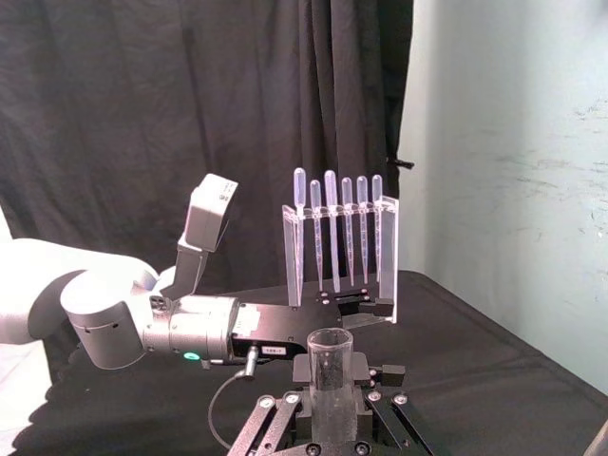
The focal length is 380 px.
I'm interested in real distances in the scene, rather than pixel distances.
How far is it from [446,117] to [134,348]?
40.90 inches

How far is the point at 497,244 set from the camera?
0.943m

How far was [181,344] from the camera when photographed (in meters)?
0.328

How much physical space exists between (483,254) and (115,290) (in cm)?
92.9

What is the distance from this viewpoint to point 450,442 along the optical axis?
0.356 meters

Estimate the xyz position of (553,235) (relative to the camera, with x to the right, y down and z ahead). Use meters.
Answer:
(0.511, 0.002, 0.772)

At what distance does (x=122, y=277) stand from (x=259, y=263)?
90.9 centimetres

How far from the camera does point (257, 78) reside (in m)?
1.095

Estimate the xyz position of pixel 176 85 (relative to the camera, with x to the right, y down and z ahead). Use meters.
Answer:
(-0.383, -0.434, 1.083)

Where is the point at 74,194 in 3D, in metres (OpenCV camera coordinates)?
(-0.725, -0.124, 1.155)

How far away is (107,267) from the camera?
360mm

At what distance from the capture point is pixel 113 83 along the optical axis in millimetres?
1078

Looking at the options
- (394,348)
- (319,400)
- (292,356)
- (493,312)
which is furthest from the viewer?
(493,312)

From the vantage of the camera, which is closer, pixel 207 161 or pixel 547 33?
pixel 547 33

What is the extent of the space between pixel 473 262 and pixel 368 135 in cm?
48.1

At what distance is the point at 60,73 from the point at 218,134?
0.475m

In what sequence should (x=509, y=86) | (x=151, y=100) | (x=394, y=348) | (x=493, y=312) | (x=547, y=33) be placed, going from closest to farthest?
(x=394, y=348) → (x=547, y=33) → (x=509, y=86) → (x=493, y=312) → (x=151, y=100)

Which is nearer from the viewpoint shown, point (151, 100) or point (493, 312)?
point (493, 312)

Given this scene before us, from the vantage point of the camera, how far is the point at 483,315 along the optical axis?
58.4 cm

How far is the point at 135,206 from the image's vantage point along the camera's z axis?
3.871ft

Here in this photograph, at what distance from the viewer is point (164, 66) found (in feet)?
3.506

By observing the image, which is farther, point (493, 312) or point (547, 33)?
point (493, 312)

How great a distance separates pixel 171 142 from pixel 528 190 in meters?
0.968
